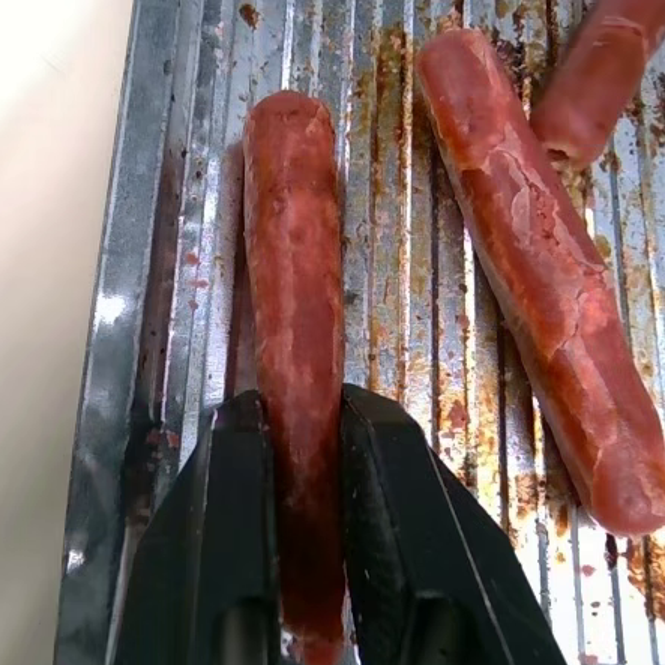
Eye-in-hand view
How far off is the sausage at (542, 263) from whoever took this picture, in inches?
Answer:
3.9 in
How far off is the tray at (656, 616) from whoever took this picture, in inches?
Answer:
4.0 in
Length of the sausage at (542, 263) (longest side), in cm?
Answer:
9.2 cm
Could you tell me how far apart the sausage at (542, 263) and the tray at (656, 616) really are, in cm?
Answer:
6.5 cm
